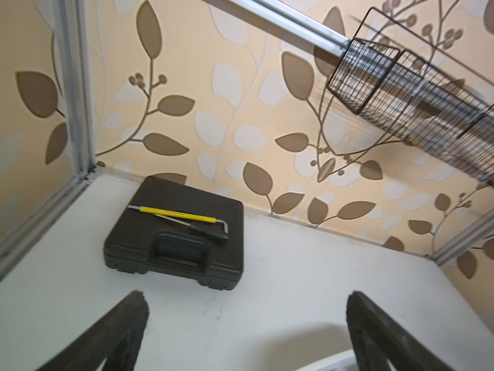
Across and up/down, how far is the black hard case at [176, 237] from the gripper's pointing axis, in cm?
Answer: 13 cm to the left; 16 cm down.
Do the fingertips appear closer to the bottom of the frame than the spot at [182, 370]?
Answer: No.
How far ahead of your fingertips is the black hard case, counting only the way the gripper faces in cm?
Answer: About 23 cm.
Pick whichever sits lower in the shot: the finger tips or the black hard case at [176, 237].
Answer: The finger tips.
